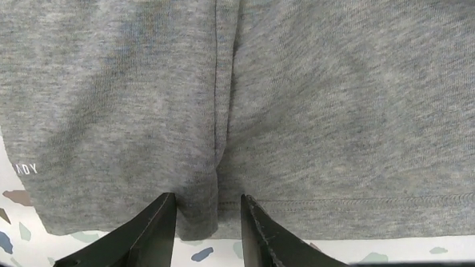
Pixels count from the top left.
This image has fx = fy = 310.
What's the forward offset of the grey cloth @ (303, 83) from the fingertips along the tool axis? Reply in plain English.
Along the gripper's pointing direction, the grey cloth @ (303, 83) lies ahead of the fingertips by 0.024 metres.

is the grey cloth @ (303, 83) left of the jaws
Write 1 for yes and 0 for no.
0

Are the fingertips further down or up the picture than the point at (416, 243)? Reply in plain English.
In the picture, the fingertips appear further up.

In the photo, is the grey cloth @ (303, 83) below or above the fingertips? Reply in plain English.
In the photo, the grey cloth @ (303, 83) is above the fingertips.

